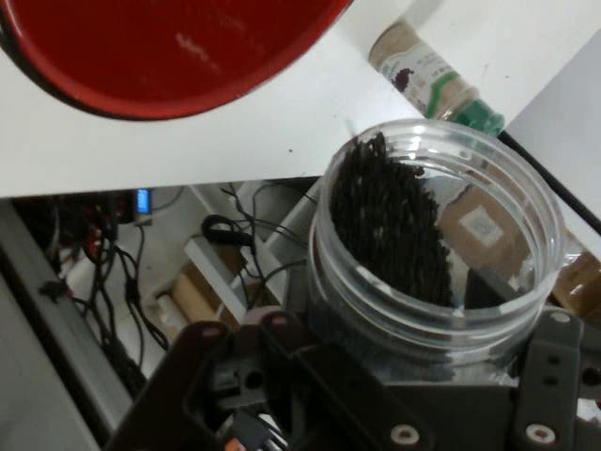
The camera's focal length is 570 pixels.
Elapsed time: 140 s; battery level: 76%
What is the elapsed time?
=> The elapsed time is 140 s.
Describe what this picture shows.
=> A black gripper holds an open clear jar of dark, dry flakes beside a white table with a red round dish and a small green-capped bottle, with cables and boxes below.
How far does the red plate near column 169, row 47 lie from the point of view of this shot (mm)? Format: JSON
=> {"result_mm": 225}
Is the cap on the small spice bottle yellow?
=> No, the cap is green.
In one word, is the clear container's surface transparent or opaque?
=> Transparent
